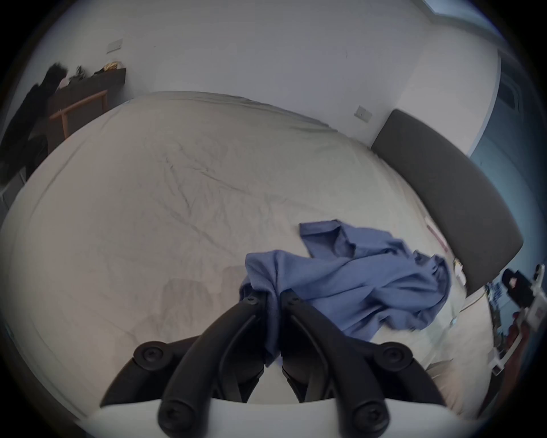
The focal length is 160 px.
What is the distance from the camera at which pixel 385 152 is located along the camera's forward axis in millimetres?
1129

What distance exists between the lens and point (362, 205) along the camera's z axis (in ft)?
1.358

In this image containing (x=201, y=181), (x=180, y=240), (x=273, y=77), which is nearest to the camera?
(x=180, y=240)

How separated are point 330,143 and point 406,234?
0.565m

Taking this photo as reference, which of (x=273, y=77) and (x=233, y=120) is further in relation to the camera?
(x=273, y=77)

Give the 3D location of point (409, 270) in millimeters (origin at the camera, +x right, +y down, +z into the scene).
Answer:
(255, 95, 225)

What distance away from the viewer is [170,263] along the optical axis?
166 mm

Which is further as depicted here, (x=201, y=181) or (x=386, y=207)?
(x=386, y=207)

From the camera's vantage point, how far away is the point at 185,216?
21.5 centimetres

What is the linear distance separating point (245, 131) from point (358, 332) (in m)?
0.594

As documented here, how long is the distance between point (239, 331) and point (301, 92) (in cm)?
134.8

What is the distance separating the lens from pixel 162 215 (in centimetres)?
20.1

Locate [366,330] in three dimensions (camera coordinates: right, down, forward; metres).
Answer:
(0.126, 0.151, 0.163)

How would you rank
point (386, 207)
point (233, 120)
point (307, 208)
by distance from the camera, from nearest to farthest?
1. point (307, 208)
2. point (386, 207)
3. point (233, 120)

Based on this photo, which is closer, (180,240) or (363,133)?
(180,240)

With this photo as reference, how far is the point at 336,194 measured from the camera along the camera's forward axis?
399mm

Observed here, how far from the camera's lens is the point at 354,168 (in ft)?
2.039

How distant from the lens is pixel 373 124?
115.1cm

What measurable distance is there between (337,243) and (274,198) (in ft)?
0.465

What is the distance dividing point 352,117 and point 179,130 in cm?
135.5

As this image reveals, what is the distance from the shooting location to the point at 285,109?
3.432 ft

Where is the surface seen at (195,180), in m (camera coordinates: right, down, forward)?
(-0.143, -0.072, 0.269)
